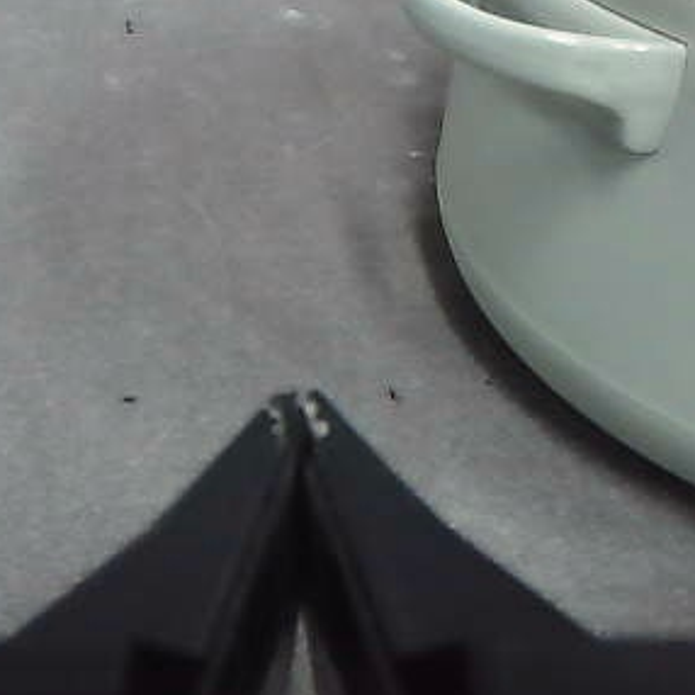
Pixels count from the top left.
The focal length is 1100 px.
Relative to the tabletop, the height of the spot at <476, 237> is 0.042 meters.
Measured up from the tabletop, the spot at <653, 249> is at 0.074 meters.
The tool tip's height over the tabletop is 0.116 meters.
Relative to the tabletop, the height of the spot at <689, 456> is 0.026 meters.
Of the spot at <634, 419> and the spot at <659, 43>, the spot at <634, 419> is lower.
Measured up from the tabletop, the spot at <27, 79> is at 0.000 meters.
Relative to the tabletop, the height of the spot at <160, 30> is 0.000 meters.
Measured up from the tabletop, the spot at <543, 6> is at 0.116 meters.
